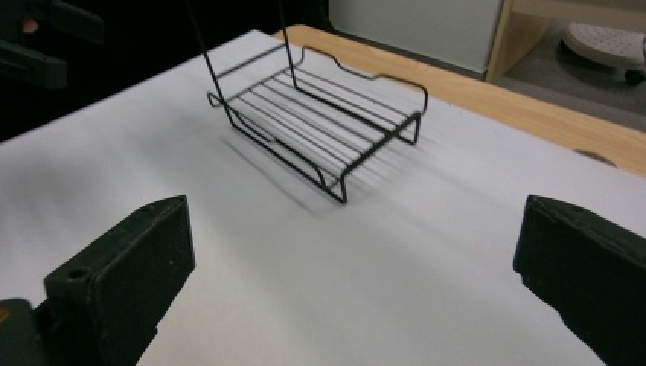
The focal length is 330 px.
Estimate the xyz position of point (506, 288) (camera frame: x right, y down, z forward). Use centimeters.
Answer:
(13.1, 7.5, 23.4)

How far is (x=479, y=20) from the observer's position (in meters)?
1.275

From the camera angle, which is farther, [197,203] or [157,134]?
[157,134]

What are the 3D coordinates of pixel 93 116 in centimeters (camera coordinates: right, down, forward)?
(-32.5, -9.4, 46.8)

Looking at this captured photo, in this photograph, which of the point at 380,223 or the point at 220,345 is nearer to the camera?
the point at 220,345

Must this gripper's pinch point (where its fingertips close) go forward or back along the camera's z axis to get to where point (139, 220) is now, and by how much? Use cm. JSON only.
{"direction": "back", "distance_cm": 3.7}

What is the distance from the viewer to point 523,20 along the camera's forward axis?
1328 millimetres

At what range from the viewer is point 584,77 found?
139.3cm

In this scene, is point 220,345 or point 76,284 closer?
point 76,284

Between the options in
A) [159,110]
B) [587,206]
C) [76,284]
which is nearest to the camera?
[76,284]

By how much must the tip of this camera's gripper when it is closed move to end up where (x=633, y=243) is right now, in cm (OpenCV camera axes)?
(5.3, 0.5, -4.7)

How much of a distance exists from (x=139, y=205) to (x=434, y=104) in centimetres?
34.6

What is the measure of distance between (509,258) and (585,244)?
20.6cm

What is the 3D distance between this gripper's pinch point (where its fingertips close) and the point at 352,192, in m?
0.202

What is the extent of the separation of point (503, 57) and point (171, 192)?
147.6 centimetres

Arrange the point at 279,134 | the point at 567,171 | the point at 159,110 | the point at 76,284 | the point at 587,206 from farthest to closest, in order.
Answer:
the point at 159,110, the point at 279,134, the point at 567,171, the point at 587,206, the point at 76,284

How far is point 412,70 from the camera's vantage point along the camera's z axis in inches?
19.09

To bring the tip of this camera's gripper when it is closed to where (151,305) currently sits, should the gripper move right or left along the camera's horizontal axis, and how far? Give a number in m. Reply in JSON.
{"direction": "left", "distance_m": 0.046}

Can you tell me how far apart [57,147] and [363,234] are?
1.362ft

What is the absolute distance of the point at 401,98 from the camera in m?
0.410

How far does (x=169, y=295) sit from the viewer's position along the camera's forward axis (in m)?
0.078

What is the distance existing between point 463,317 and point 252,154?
0.849ft

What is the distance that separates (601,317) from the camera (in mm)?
67

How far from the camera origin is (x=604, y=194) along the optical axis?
0.279 m

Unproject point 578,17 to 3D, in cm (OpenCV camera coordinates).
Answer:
(84.0, -54.2, 107.9)

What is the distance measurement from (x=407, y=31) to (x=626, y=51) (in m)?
0.857

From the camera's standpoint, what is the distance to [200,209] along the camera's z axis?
12.64 inches
